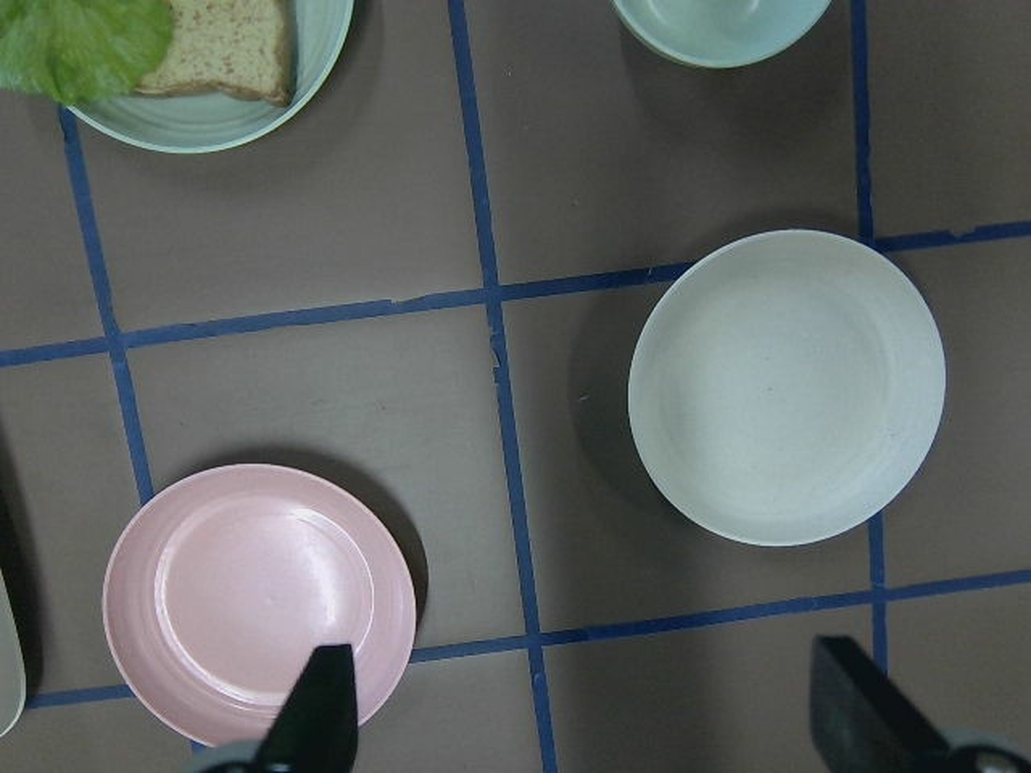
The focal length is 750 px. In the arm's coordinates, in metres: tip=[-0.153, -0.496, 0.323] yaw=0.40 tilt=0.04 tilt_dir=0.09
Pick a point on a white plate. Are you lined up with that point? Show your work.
White plate: at (790, 366)
Where the gripper would land: (524, 413)
Offset right in the picture: about 0.173 m
Offset up in the picture: about 0.028 m
Picture right, in the arm's axes = (cos(yaw), sin(yaw)) = (cos(0.40), sin(0.40)) = (0.921, 0.389)
Picture up, in the arm's axes = (-sin(yaw), cos(yaw)) = (-0.389, 0.921)
Move = offset right * picture right + offset up * picture up = 0.173 * (0.921, 0.389) + 0.028 * (-0.389, 0.921) = (0.148, 0.093) m
Goal = tip + move = (-0.153, -0.496) + (0.148, 0.093) = (-0.005, -0.403) m
Length of the move = sqrt(0.148^2 + 0.093^2) = 0.175 m
Lined up (within 0.02 m)? 0.175 >= 0.02, so no
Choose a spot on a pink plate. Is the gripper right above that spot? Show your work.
Pink plate: at (252, 564)
Where the gripper would land: (524, 413)
Offset right in the picture: about -0.187 m
Offset up in the picture: about -0.097 m
Picture right, in the arm's axes = (cos(yaw), sin(yaw)) = (cos(0.40), sin(0.40)) = (0.921, 0.389)
Picture up, in the arm's axes = (-sin(yaw), cos(yaw)) = (-0.389, 0.921)
Move = offset right * picture right + offset up * picture up = -0.187 * (0.921, 0.389) + (-0.097) * (-0.389, 0.921) = (-0.134, -0.162) m
Goal = tip + move = (-0.153, -0.496) + (-0.134, -0.162) = (-0.287, -0.658) m
Length of the move = sqrt((-0.134)^2 + (-0.162)^2) = 0.210 m
Lined up (within 0.02 m)? 0.210 >= 0.02, so no
